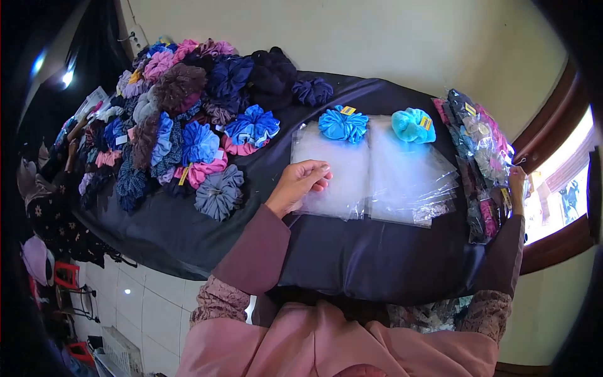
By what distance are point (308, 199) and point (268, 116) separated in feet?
0.810

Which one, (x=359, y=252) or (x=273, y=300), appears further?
(x=273, y=300)

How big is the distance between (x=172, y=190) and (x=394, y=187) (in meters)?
0.534

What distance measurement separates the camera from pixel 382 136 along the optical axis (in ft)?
1.557

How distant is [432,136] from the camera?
0.452 meters

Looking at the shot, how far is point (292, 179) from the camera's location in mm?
346

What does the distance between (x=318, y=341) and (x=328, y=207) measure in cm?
26.4

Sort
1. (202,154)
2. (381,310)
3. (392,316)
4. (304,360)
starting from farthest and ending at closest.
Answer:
(392,316) → (381,310) → (202,154) → (304,360)

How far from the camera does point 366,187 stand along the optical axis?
412 mm

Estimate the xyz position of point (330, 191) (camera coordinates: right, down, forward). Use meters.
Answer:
(0.051, -0.007, 0.416)

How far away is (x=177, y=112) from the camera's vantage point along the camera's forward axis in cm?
37.1

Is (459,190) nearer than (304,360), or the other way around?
(304,360)

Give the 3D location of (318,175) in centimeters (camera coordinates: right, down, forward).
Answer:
(2.1, -3.4, 35.5)

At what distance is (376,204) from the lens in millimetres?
395

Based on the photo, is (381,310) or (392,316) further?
(392,316)

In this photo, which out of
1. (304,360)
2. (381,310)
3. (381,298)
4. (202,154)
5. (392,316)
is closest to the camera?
(304,360)

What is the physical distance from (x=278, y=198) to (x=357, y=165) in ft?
0.702

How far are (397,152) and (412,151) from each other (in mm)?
53

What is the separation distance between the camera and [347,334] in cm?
28.3

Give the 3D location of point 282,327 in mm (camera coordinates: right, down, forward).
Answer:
(-45, 245, 293)

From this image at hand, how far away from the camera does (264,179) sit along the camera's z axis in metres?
0.449

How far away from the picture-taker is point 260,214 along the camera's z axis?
319 mm

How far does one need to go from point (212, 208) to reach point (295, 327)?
300 millimetres
